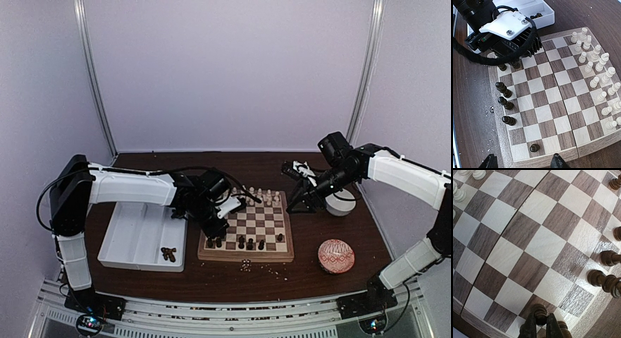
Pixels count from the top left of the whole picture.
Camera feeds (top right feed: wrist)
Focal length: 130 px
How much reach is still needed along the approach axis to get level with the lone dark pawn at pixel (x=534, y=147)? around 8.8 centimetres
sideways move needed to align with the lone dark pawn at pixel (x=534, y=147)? right 2.0 centimetres
